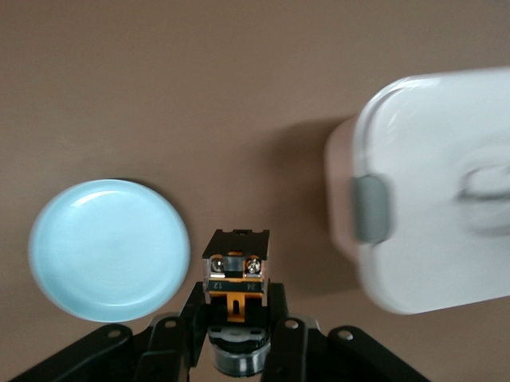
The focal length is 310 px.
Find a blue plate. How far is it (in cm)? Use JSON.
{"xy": [108, 247], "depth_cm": 39.6}
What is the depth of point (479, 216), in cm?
31.3
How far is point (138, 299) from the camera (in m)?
0.409
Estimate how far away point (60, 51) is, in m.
0.369
